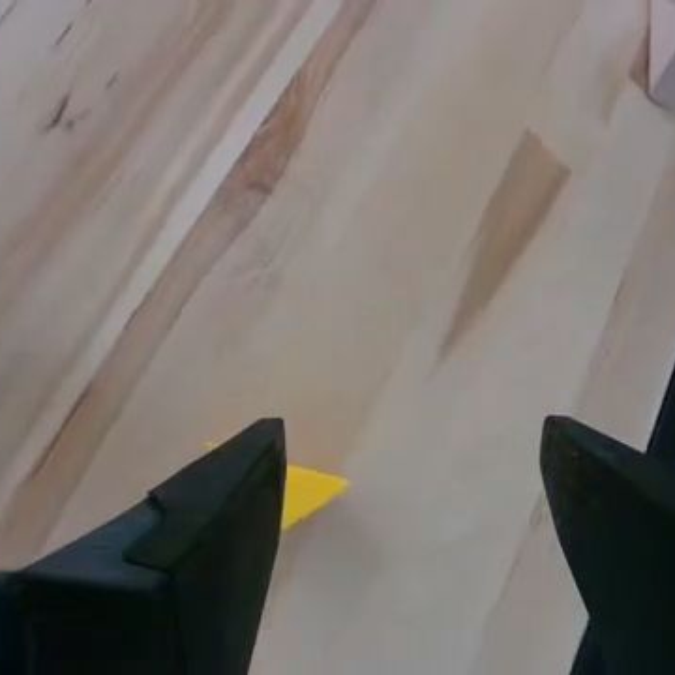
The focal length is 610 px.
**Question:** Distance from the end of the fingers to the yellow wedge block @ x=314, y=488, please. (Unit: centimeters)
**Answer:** My estimate: 7.9 centimeters.

